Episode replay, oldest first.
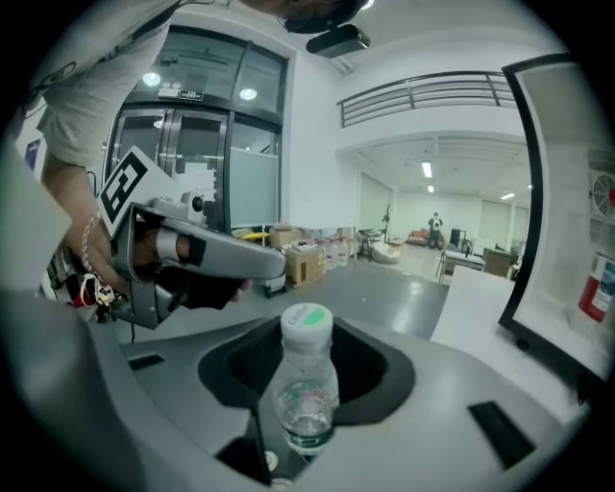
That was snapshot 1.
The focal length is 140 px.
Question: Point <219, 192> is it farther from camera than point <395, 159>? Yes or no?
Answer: No.

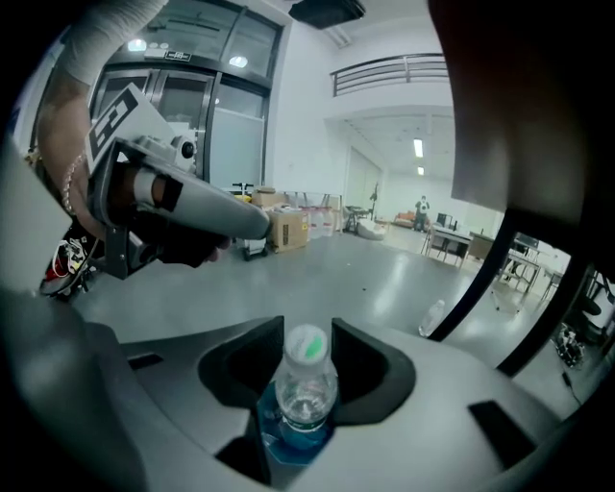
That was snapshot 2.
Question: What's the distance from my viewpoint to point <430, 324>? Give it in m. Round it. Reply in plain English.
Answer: The camera is 0.6 m from point <430, 324>.

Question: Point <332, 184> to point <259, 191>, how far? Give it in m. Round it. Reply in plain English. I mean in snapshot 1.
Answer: They're about 1.6 m apart.

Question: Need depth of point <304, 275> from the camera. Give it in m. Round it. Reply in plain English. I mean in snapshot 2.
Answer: Point <304, 275> sits about 1.3 m away.

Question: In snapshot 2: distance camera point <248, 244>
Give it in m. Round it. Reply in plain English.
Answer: Somewhere near 1.4 m.

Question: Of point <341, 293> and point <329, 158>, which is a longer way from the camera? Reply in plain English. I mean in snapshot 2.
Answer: That's point <329, 158>.

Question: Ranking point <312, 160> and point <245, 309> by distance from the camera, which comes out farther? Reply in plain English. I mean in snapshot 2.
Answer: Point <312, 160> lies farther out.

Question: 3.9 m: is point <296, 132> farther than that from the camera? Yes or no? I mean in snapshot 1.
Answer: No.

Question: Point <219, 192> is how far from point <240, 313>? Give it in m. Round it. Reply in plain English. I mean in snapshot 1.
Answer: Roughly 1.7 m.

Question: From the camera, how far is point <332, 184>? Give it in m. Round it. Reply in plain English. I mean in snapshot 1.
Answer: Roughly 3.0 m.

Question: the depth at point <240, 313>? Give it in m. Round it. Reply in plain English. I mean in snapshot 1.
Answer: Point <240, 313> sits about 1.2 m away.

